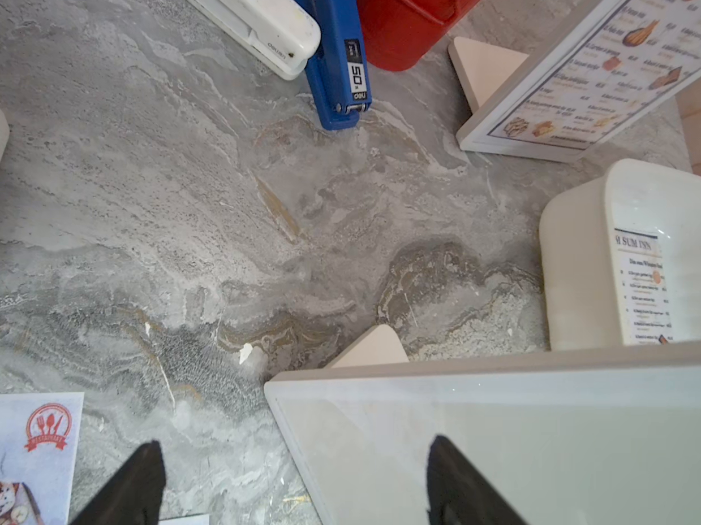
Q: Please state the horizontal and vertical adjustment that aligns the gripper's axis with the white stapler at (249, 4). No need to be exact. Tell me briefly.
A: It's 3 centimeters left and 10 centimeters up.
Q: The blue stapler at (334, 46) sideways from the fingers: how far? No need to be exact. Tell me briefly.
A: I'd say 3 centimeters right.
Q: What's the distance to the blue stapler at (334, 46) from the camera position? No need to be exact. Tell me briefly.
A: Around 26 centimeters.
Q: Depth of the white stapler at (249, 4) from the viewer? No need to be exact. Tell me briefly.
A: Looks like 25 centimeters.
